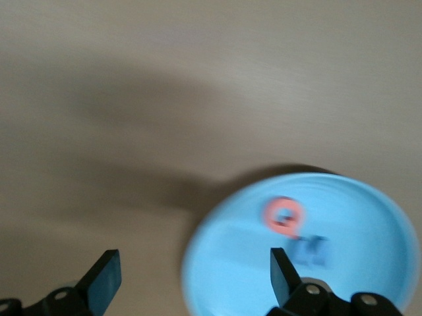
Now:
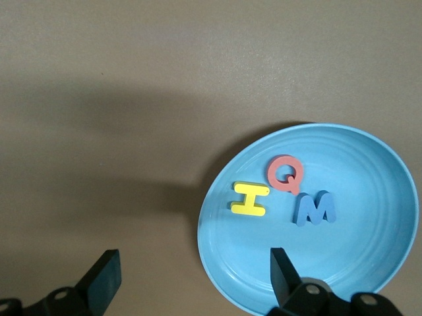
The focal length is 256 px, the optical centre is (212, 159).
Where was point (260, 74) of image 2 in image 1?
[273, 114]
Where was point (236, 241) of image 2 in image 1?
[226, 274]
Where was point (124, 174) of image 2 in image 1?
[123, 194]
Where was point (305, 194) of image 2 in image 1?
[302, 238]
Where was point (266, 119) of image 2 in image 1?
[274, 159]
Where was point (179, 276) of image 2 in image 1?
[163, 301]
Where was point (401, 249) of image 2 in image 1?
hidden
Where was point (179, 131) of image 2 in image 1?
[184, 160]
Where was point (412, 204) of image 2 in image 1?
[408, 263]
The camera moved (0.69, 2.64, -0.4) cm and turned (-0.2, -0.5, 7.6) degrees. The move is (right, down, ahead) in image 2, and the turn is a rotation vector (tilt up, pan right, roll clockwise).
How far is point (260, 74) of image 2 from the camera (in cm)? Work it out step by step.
Same point in image 1: (273, 114)
Lens distortion: small
With the camera's turn undone = (273, 114) rotated by (0.2, 0.5, -7.6) degrees = (269, 105)
Parallax in y = 105 - 74 = 31 px
Pixels from centre = 105 - 159 = -54 px
Depth = (focal length · move down - pixels from centre · move ahead) / parallax = (256 · 2.64 - (-54) · (-0.4)) / 31 = (675.84 - 21.6) / 31 = 654.24 / 31 = 21.1 cm
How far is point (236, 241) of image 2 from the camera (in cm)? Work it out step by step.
Same point in image 1: (226, 274)
Lens distortion: small
With the camera's turn undone = (226, 274) rotated by (0.2, 0.5, -7.6) degrees = (243, 270)
Parallax in y = 270 - 241 = 29 px
Pixels from centre = 270 - 159 = 111 px
Depth = (focal length · move down - pixels from centre · move ahead) / parallax = (256 · 2.64 - 111 · (-0.4)) / 29 = (675.84 - (-44.4)) / 29 = 720.24 / 29 = 24.8 cm
